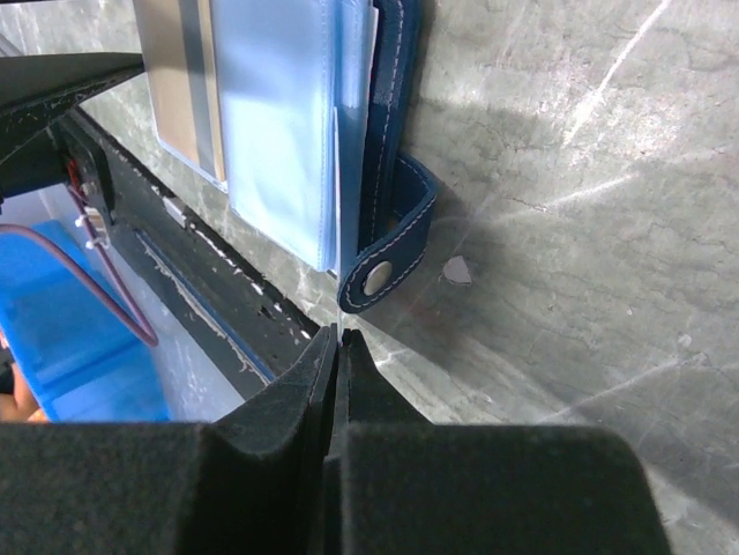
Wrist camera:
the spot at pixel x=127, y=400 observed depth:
555 millimetres
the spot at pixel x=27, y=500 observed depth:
30 millimetres
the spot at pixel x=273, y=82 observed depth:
156 millimetres
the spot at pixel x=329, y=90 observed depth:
135 millimetres
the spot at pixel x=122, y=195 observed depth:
382 millimetres
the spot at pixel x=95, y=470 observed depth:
31 millimetres
